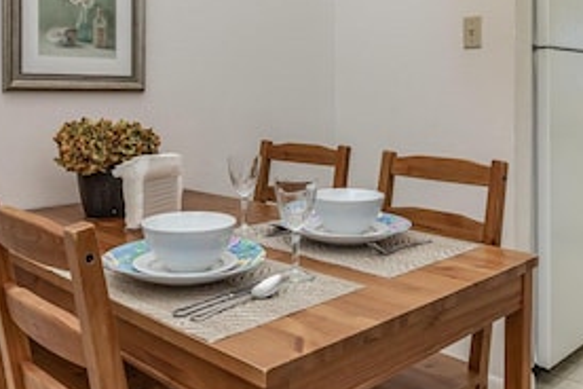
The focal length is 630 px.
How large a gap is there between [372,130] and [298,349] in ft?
5.80

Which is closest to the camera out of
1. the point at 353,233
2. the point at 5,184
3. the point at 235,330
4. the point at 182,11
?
the point at 235,330

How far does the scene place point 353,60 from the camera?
8.34 feet

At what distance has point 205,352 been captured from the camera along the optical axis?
2.85ft

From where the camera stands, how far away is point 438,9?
226cm

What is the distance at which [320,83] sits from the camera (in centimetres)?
255

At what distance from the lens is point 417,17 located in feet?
7.61

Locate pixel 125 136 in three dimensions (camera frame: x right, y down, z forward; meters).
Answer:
(-0.43, -0.16, 1.61)

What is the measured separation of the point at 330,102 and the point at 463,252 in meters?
1.39

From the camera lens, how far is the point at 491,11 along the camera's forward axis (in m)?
2.12

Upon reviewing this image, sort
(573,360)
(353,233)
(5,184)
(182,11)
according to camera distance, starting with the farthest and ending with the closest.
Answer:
1. (573,360)
2. (182,11)
3. (5,184)
4. (353,233)

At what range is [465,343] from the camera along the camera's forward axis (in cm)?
248

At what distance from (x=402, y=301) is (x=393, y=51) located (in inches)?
61.7

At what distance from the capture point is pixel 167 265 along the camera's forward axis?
1.07 metres

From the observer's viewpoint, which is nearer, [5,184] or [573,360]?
[5,184]

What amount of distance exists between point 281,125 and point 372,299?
4.69 ft

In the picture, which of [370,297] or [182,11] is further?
[182,11]

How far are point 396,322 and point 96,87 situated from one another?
122 centimetres

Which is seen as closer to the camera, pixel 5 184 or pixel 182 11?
pixel 5 184

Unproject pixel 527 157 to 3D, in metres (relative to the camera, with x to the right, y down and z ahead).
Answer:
(0.82, -0.14, 2.21)

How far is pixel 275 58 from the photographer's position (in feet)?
7.67

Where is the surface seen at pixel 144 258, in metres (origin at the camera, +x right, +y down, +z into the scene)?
(-0.26, 0.11, 1.14)

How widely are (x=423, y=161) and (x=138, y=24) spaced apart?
96 cm
